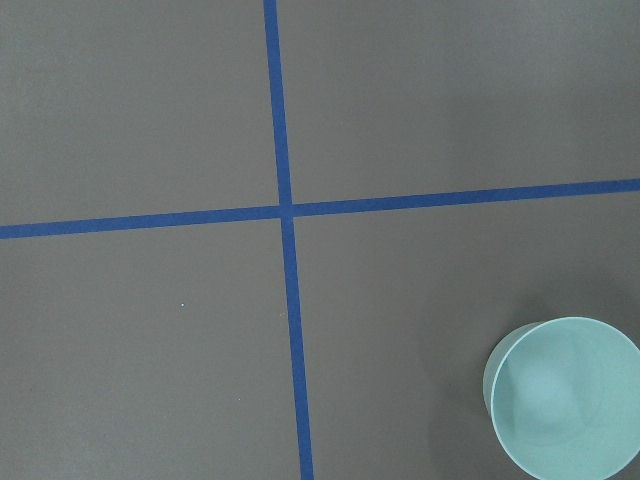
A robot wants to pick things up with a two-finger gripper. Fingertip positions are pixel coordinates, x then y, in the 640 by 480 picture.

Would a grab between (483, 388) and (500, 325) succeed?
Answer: No

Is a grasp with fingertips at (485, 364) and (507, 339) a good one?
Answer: No

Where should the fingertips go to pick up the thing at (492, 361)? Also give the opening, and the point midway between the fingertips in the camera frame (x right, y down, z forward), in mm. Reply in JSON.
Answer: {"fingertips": [[481, 341], [515, 358]], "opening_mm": 29, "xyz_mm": [137, 83, 356]}

